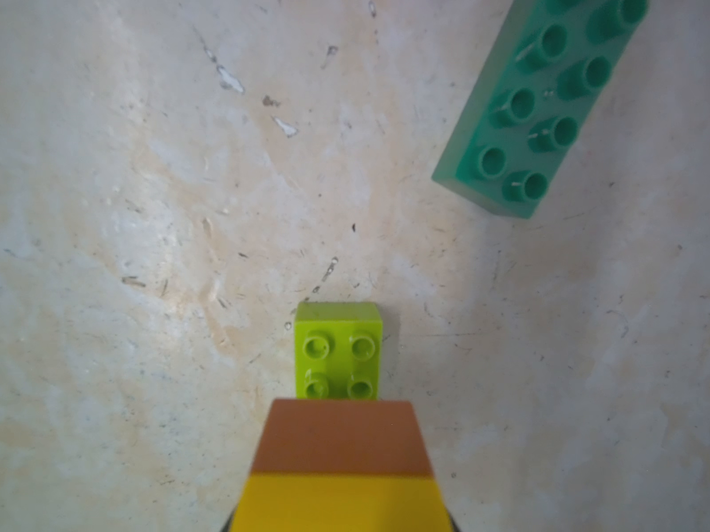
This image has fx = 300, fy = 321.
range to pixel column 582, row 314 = 14 cm
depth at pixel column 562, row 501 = 16 cm
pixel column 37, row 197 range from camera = 10 cm
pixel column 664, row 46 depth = 12 cm
